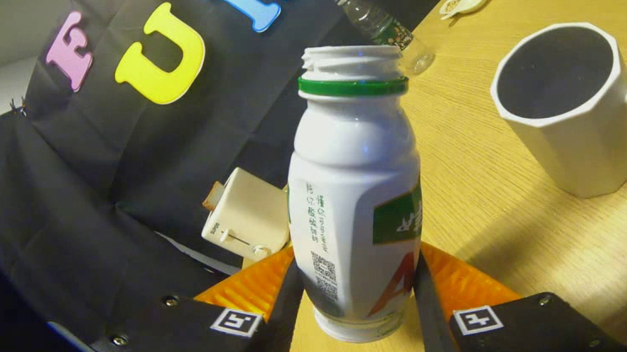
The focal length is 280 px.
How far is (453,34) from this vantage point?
43.8cm

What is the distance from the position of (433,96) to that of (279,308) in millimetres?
405

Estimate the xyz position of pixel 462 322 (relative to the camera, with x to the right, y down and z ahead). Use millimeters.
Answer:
(42, 55, 65)

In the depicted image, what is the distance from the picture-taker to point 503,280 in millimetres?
143

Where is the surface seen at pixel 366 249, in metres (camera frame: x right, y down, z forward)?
(0.018, 0.031, 0.096)

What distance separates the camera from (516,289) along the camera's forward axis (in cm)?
13.0

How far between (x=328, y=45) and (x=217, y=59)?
13.12 inches

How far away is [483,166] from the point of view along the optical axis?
22.0 centimetres

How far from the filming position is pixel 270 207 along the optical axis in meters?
0.54

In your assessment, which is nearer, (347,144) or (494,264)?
(347,144)

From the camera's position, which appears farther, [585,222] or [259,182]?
[259,182]

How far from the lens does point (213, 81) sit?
0.73 m

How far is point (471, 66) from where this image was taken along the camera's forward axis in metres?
0.33

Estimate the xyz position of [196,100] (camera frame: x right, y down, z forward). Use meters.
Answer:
(-0.356, -0.238, 0.741)

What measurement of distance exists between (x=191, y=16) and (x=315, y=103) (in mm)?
847

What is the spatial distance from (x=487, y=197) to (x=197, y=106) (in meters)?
0.78

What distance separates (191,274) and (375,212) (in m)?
0.93

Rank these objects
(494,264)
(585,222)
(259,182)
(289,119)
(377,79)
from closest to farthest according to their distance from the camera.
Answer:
(377,79), (585,222), (494,264), (259,182), (289,119)

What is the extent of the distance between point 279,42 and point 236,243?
618 mm

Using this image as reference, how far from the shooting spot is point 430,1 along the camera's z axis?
669 millimetres

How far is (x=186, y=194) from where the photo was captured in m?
0.84

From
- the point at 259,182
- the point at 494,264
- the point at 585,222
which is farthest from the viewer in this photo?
the point at 259,182

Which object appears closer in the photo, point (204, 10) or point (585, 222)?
point (585, 222)
